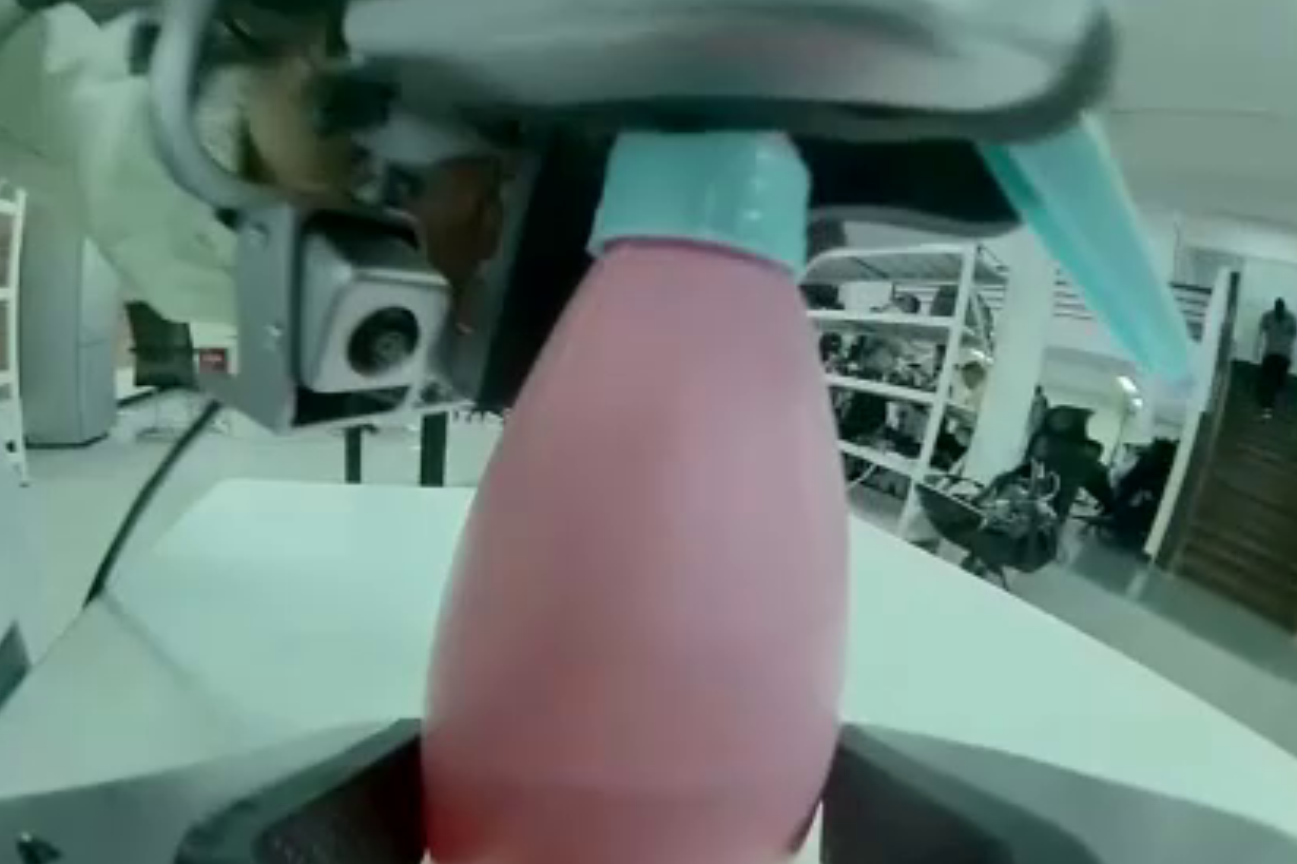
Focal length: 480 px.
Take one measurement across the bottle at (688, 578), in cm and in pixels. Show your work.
Real size ≈ 5.3 cm
Endpoints: (460, 548), (846, 599)
Apparent size = sqrt((846 - 460)^2 + (599 - 548)^2) = 389 px
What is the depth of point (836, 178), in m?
0.065
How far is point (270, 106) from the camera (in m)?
0.066
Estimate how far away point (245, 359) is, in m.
0.084
